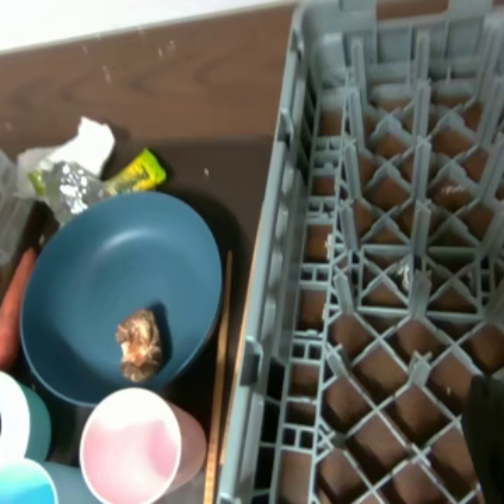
- In this image, is the light-blue cup at (30, 482) less than 0.6m from the tips of the fingers?
A. Yes B. No
- A.
